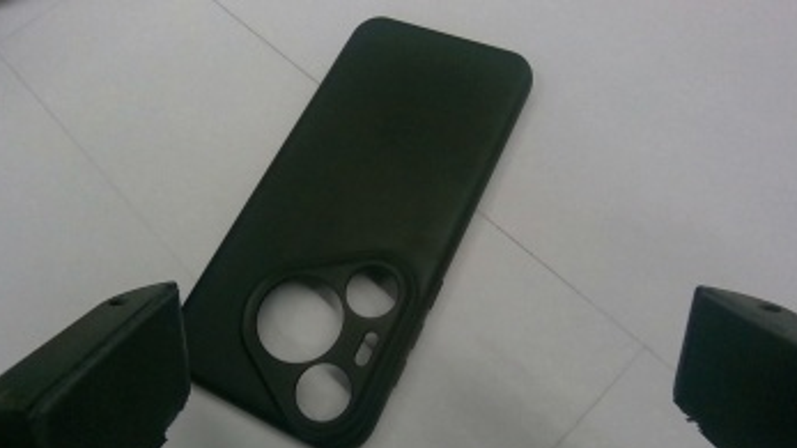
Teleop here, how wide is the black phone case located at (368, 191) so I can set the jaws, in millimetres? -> 76 mm
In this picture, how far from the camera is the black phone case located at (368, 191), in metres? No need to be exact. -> 0.18 m
